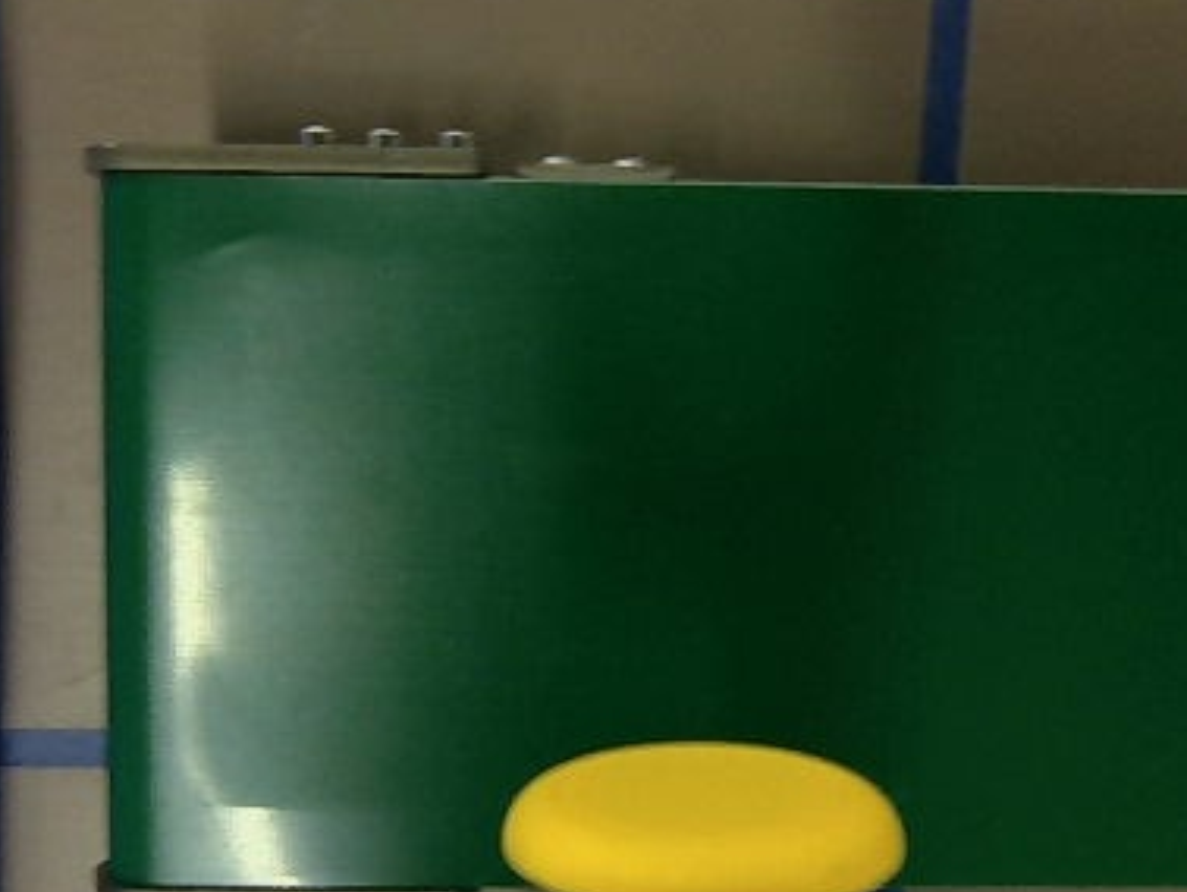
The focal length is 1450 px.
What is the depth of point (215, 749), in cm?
28.4
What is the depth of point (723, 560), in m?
0.283
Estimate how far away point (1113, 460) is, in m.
0.284
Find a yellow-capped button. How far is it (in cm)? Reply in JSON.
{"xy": [695, 849], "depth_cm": 15.2}
